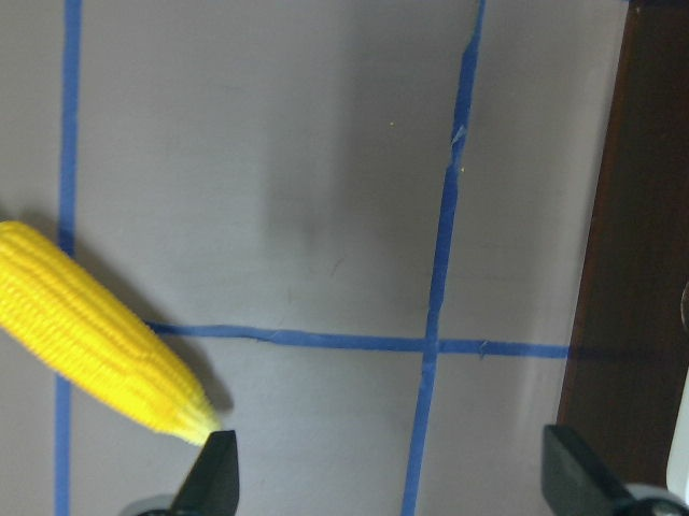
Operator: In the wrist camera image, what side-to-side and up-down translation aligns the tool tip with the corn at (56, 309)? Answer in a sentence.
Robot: The end effector points straight at the corn after shifting 176 millimetres to the left and 16 millimetres up.
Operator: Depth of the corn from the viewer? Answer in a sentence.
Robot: In camera coordinates, the corn has a depth of 279 millimetres.
